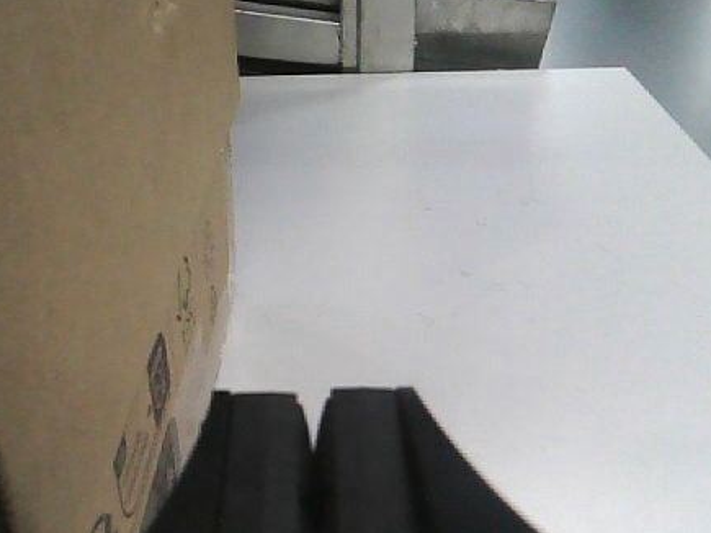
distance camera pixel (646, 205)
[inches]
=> Roughly 20.1 in.
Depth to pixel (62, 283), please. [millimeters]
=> Roughly 144 mm.
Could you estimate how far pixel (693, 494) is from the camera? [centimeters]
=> Roughly 33.1 cm.
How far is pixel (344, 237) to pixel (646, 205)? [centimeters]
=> Roughly 18.7 cm.
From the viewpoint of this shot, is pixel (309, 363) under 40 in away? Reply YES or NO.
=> YES.
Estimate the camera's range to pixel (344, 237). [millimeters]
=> Roughly 480 mm.
